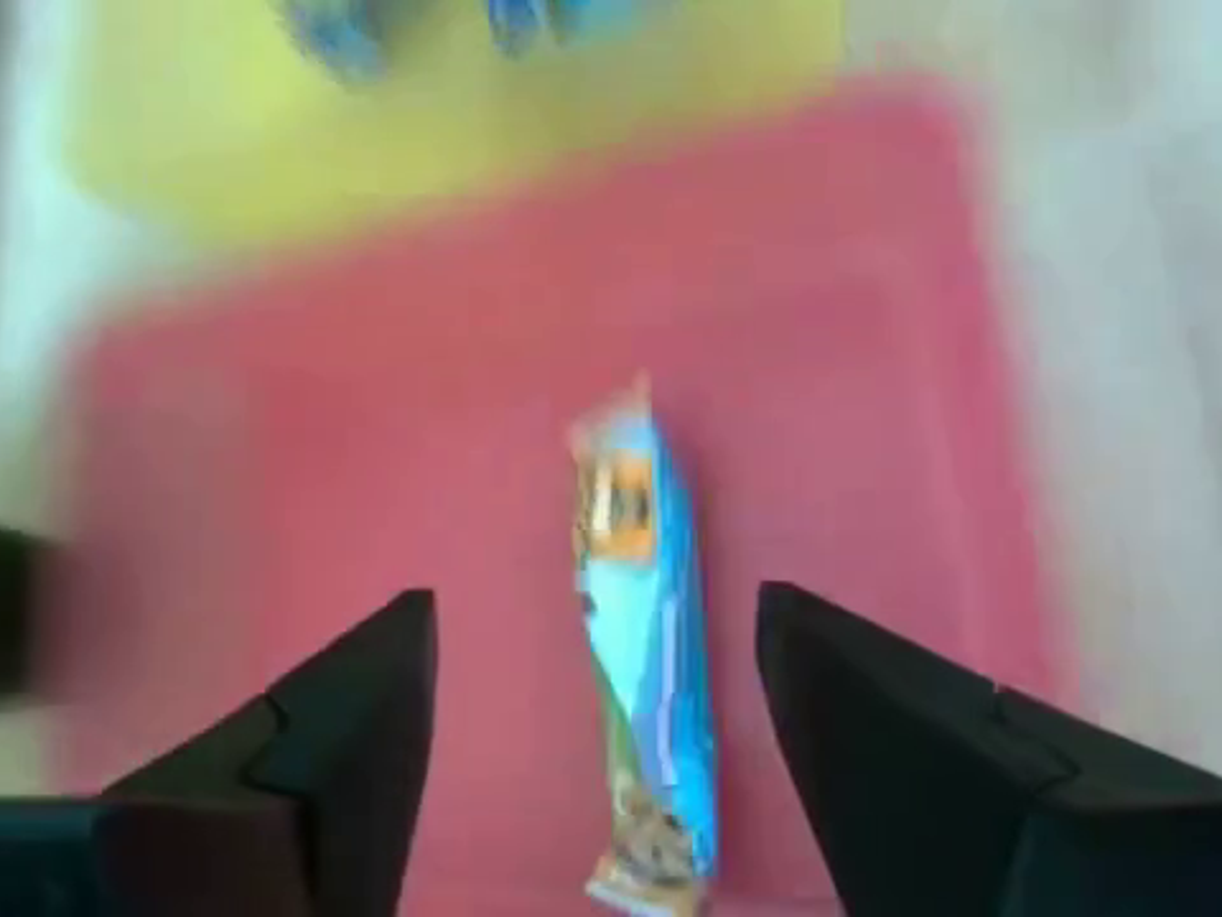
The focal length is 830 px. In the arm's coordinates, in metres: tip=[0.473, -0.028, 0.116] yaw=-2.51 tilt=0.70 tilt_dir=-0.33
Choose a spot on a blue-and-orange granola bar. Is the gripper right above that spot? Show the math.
Blue-and-orange granola bar: at (637, 676)
Going straight down, the gripper lands at: (750, 625)
Error right in the picture ≈ -0.020 m
Error up in the picture ≈ -0.012 m
Picture right, in the arm's axes = (cos(yaw), sin(yaw)) = (cos(-2.51), sin(-2.51)) = (-0.807, -0.590)
Picture up, in the arm's axes = (-sin(yaw), cos(yaw)) = (0.590, -0.807)
Move = error right × picture right + error up × picture up = -0.020 × (-0.807, -0.590) + (-0.012) × (0.590, -0.807) = (0.009, 0.021) m
New position = tip + move = (0.473, -0.028) + (0.009, 0.021) = (0.482, -0.007) m
Distance to move = √(0.009² + 0.021²) = 0.023 m
Lined up (within 0.02 m)? 0.023 ≥ 0.02, so no
